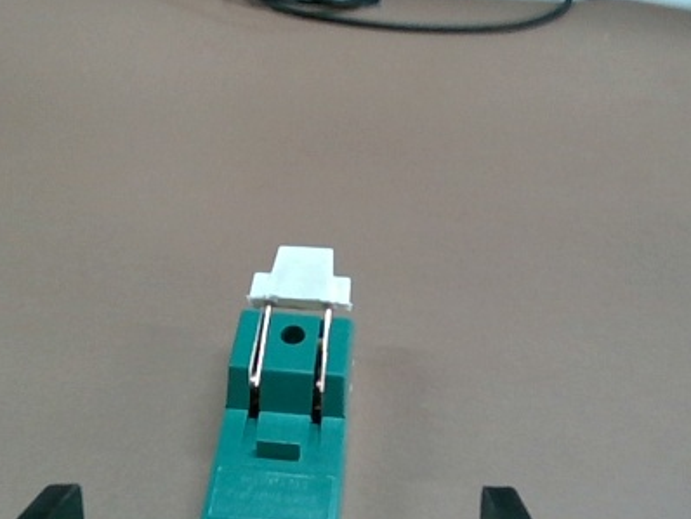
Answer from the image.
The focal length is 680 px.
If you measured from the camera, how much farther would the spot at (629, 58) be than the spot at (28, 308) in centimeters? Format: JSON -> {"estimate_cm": 20.0}
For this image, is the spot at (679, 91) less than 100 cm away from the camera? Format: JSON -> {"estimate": true}
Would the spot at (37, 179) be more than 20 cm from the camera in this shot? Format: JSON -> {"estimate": true}
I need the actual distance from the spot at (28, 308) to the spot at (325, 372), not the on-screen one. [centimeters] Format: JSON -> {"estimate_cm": 15.6}
